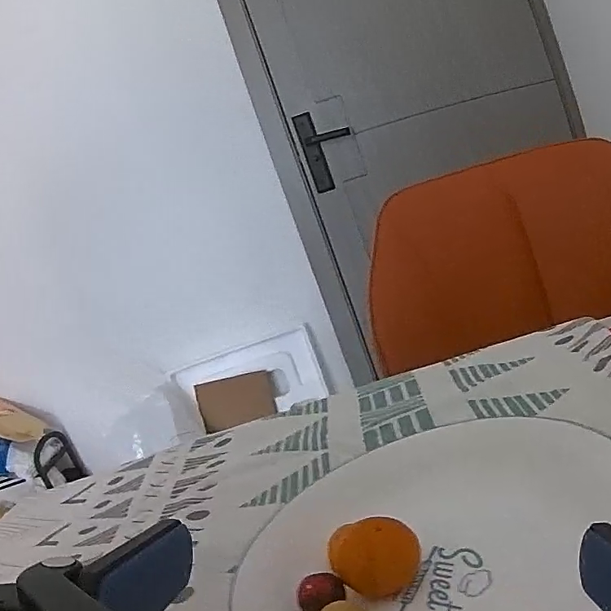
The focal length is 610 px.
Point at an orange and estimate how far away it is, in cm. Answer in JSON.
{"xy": [371, 553], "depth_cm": 26.6}
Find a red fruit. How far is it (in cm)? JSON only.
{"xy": [317, 590], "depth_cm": 26.7}
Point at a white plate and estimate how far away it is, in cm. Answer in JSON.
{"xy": [498, 498], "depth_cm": 31.1}
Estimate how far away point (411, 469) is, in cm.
34.3
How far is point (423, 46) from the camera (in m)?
1.426
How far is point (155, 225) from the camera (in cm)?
159.2
